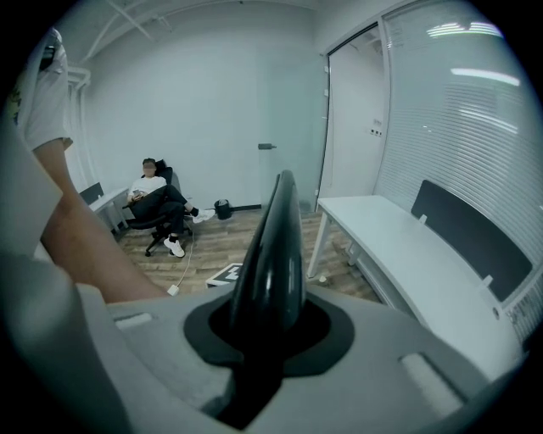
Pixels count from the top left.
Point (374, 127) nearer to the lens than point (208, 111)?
No

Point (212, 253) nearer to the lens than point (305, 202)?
Yes

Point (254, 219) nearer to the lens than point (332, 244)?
No

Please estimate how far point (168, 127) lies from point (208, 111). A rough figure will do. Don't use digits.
Sixty centimetres

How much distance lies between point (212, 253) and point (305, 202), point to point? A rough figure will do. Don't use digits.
One hundred forty-seven centimetres

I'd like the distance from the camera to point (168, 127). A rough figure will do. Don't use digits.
One hundred twenty-two centimetres

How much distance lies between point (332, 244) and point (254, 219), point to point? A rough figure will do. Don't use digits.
One hundred eleven centimetres

